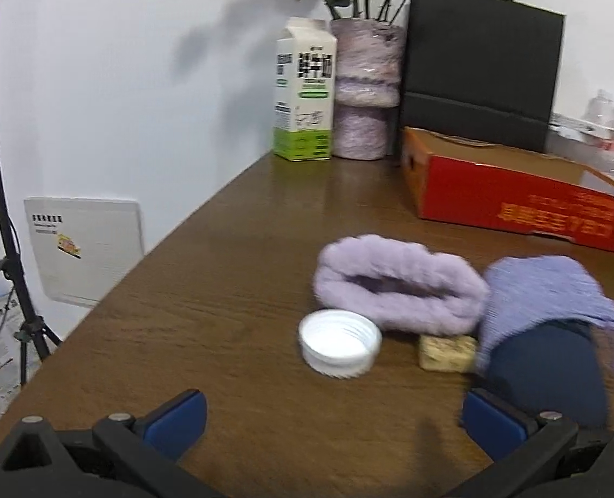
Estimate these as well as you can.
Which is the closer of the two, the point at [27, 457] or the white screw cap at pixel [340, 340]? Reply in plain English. That would be the point at [27, 457].
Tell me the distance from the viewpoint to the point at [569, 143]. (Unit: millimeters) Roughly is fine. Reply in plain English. I'd say 580 mm.
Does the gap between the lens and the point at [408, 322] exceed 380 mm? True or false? False.
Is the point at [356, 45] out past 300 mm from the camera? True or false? True.
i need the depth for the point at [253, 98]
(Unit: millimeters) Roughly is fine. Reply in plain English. Approximately 754 mm.
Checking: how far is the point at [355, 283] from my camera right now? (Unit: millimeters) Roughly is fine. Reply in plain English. Estimated at 231 mm.
